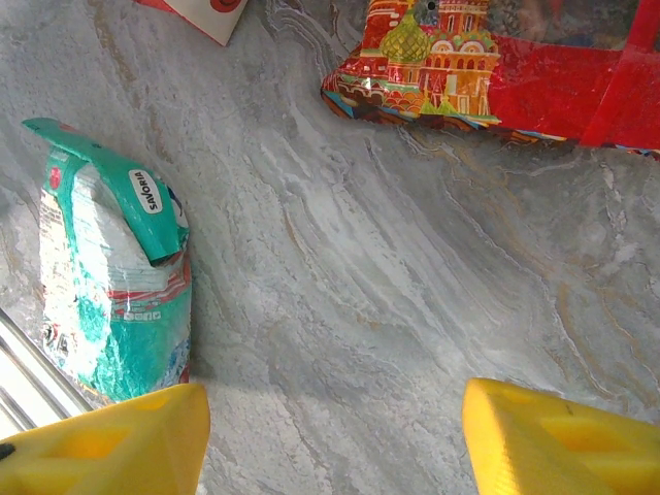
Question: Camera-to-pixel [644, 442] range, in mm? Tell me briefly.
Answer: Estimated at 62mm.

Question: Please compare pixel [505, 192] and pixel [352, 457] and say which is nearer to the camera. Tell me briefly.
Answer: It's pixel [505, 192].

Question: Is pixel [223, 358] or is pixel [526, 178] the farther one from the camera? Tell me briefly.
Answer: Pixel [223, 358] is further away.

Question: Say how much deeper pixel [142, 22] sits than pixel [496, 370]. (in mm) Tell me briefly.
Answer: Pixel [142, 22] is farther by 43mm.

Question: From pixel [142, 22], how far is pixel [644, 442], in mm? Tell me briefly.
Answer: Roughly 279mm in a straight line.

